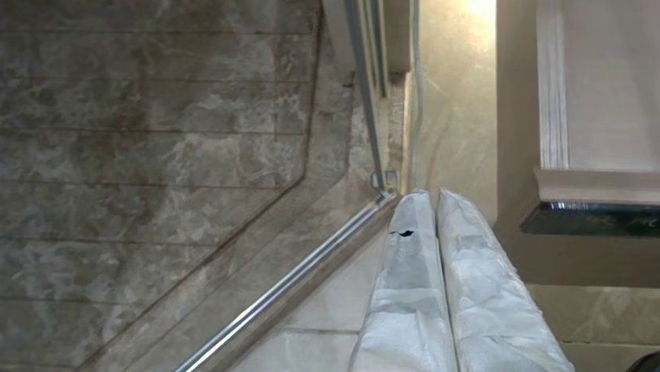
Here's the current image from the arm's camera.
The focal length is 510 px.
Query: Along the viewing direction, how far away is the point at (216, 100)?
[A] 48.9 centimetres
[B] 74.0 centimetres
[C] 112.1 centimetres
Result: [B]
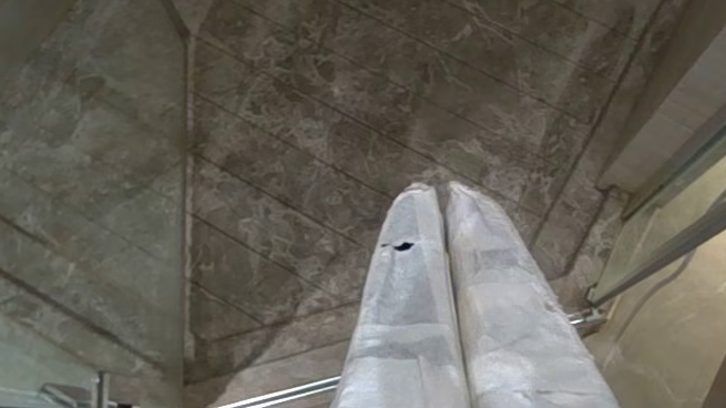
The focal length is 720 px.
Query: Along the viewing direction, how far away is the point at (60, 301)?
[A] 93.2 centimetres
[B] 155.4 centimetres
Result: [A]
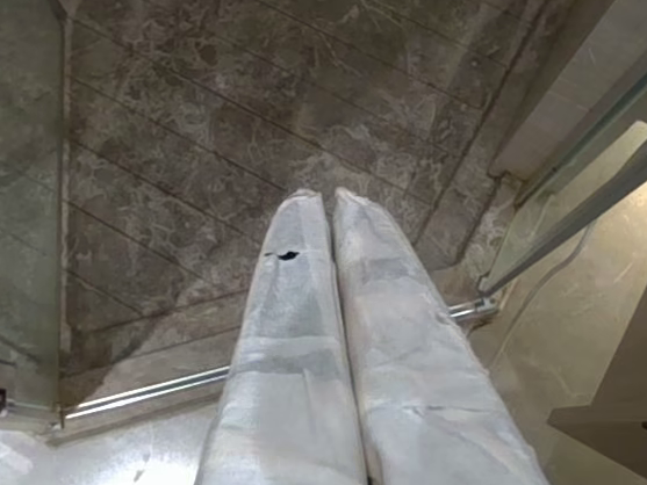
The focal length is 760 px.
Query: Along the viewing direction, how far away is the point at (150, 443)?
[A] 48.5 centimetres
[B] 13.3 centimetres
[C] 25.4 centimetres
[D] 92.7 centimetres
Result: [D]
